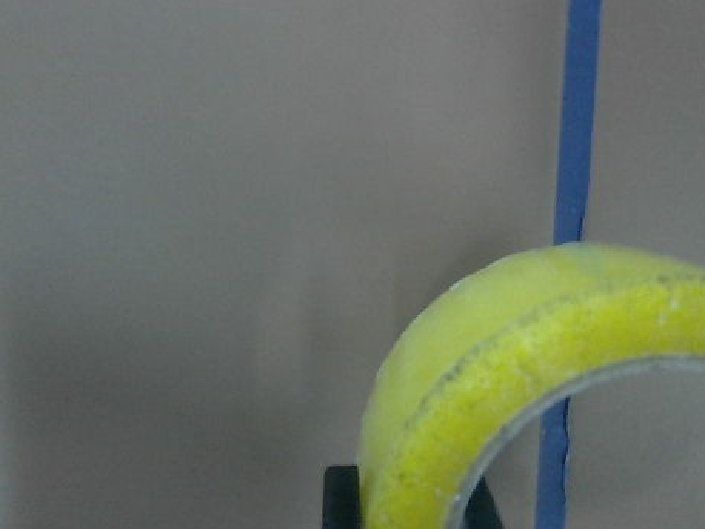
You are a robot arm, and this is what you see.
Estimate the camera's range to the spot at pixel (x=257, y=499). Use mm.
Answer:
219
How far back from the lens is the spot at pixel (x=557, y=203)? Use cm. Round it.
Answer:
21
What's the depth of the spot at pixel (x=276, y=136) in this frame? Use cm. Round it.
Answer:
20
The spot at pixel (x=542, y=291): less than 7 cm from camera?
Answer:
No
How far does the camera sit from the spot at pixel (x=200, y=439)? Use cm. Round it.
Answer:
21
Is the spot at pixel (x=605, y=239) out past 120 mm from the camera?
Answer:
Yes
